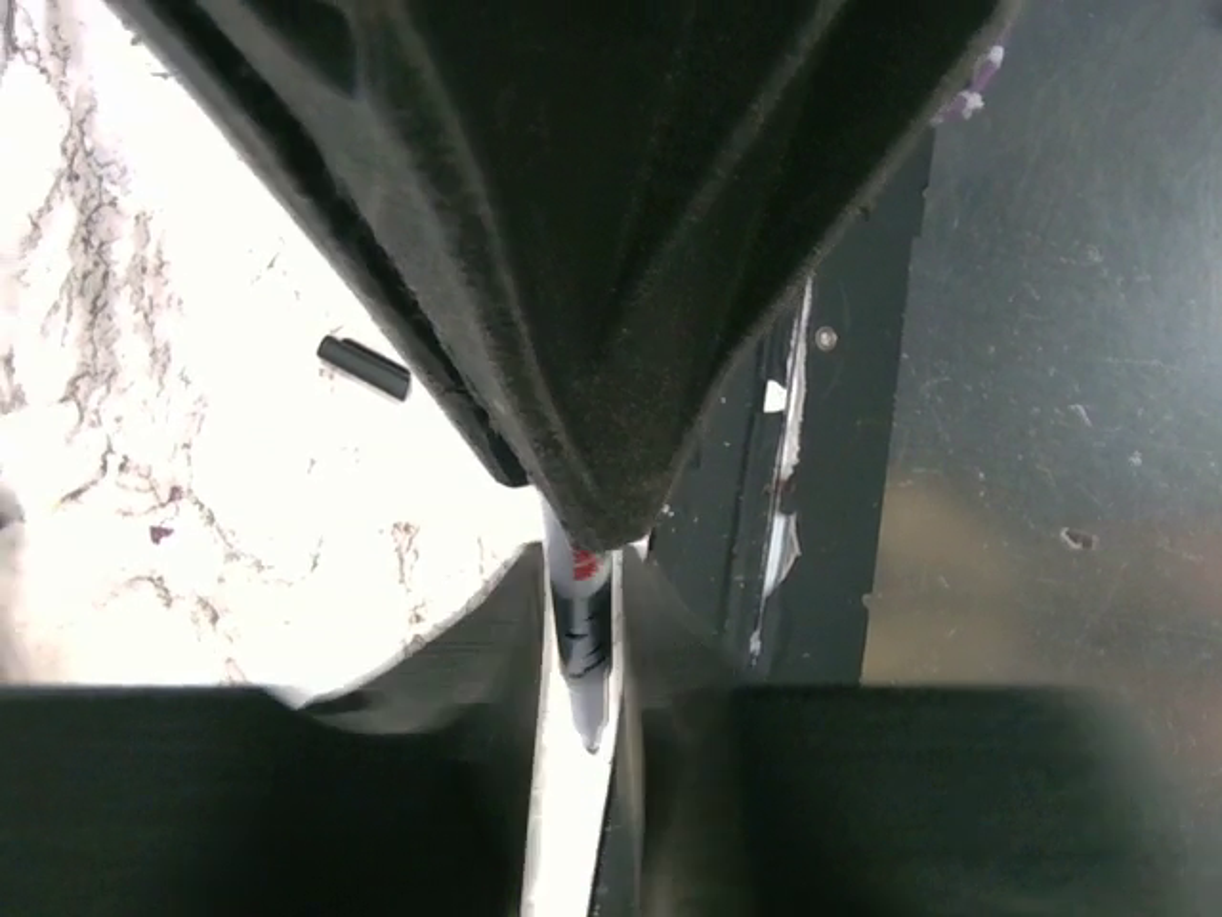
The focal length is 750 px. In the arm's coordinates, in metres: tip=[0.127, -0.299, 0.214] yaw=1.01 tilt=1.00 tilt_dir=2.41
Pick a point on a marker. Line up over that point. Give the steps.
Marker: at (579, 574)
Spot straight below the gripper: (489, 553)
Gap right in the image ≈ -0.008 m (as if seen from straight overhead; perspective puts the point's pixel right of the landing spot)
Gap up in the image ≈ -0.001 m
Image right, in the arm's axes = (cos(yaw), sin(yaw)) = (cos(1.01), sin(1.01)) = (0.532, 0.847)
Image up, in the arm's axes = (-sin(yaw), cos(yaw)) = (-0.847, 0.532)
Move = gap right × image right + gap up × image up = -0.008 × (0.532, 0.847) + (-0.001) × (-0.847, 0.532) = (-0.003, -0.007) m
Target = tip + move = (0.127, -0.299) + (-0.003, -0.007) = (0.124, -0.306) m
Distance to move = √((-0.003)² + (-0.007)²) = 0.008 m
Already lined up (within 0.02 m)? 0.008 < 0.02, so yes
